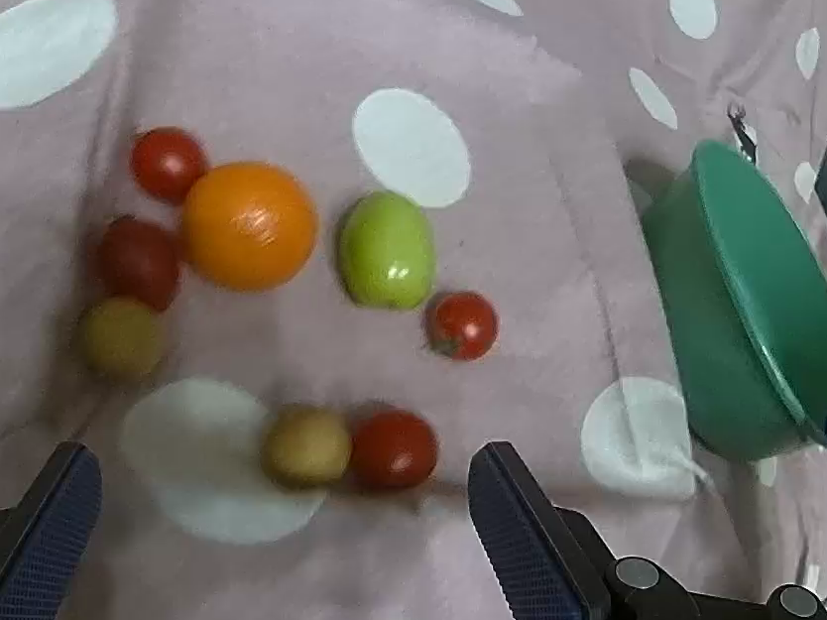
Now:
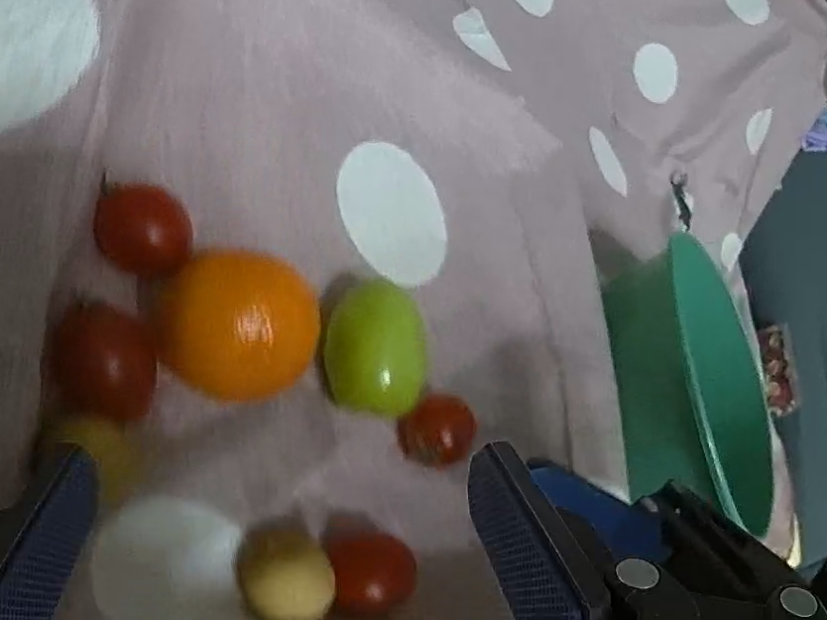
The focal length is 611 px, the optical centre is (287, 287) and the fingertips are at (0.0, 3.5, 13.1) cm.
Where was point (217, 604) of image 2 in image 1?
[241, 465]
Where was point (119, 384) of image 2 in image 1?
[150, 277]
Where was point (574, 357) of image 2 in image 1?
[611, 267]
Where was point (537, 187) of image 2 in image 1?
[561, 117]
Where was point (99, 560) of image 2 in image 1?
[130, 427]
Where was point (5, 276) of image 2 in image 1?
[51, 204]
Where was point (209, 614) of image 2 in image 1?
[233, 473]
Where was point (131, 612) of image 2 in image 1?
[160, 467]
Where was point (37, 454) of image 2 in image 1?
[78, 332]
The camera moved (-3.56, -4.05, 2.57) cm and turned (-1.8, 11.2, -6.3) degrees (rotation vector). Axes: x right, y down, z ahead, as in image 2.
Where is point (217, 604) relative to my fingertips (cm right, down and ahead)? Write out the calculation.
Same point in image 1: (241, 465)
Lens distortion: too large to triangulate
Depth by eye ≈ 14.8 cm
Right of the camera ≈ -1.9 cm
Down from the camera ≈ 8.5 cm
From the fingertips = (right, down, depth) − fingertips = (-1.9, 8.5, 14.8) − (0.0, 3.5, 13.1) = (-1.9, 5.0, 1.7) cm
Between the fingers? no
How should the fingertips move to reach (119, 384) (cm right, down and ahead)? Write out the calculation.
Same point in image 1: (150, 277)
Lens distortion: small
Corrected for the turn = (150, 277) rotated by (1.8, -11.2, 6.3) degrees = (20, 234)
Disparity in y = 234 − 384 = -150 px
Pixels from centre = 234 − 287 = -53 px
Depth = (focal length × move down − pixels from centre × move ahead) ÷ disparity = (611 × (-4.05) − (-53) × 2.57) ÷ (-150) = (-2474.55 − (-136.21)) ÷ (-150) = -2338.34 ÷ (-150) = 15.6 cm
Right of the camera = (x − centre x) × depth ÷ focal length = (119 − 287) × 15.6 ÷ 611 = -4.3 cm
Down from the camera = (y − centre y) × depth ÷ focal length = (384 − 287) × 15.6 ÷ 611 = 2.5 cm
From the fingertips = (right, down, depth) − fingertips = (-4.3, 2.5, 15.6) − (0.0, 3.5, 13.1) = (-4.3, -1.0, 2.5) cm
Between the fingers? no
